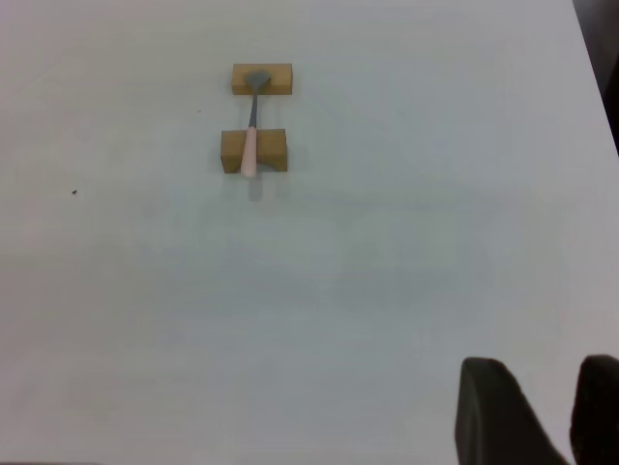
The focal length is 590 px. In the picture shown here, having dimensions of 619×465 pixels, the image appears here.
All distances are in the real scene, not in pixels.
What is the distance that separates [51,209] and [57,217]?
1.1cm

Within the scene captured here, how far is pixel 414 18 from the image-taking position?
676mm

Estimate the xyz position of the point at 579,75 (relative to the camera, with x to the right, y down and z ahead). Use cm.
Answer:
(29.3, -17.3, 63.2)

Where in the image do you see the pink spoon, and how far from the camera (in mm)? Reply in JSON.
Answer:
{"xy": [251, 140], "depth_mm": 545}

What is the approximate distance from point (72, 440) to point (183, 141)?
291 mm

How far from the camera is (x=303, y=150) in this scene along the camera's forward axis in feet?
1.92

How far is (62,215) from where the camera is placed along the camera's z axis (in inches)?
21.57

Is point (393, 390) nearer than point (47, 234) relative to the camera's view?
Yes

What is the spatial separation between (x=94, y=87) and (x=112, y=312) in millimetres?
261

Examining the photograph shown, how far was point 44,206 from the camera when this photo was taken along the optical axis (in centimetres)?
55.3

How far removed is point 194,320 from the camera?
19.56 inches

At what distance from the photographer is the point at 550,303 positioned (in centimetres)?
50.3

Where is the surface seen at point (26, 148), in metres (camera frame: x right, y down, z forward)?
(-0.274, -0.087, 0.585)

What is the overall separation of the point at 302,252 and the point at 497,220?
0.600 ft

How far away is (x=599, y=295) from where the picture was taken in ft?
1.66

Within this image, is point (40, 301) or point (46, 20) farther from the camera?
point (46, 20)

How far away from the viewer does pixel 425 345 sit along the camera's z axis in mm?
486

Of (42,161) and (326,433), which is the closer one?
(326,433)
